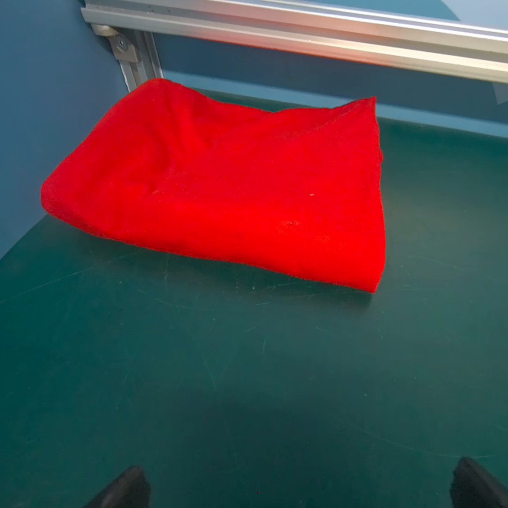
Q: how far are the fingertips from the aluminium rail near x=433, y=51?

32.7 centimetres

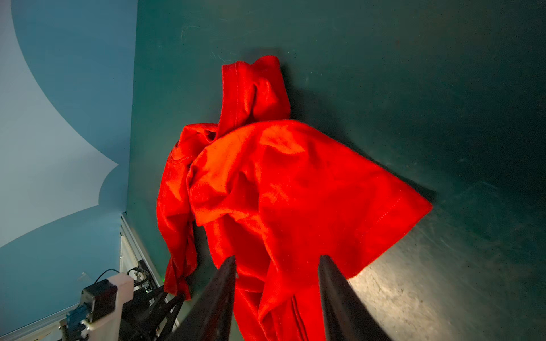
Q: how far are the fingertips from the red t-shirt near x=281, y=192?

7.6 centimetres

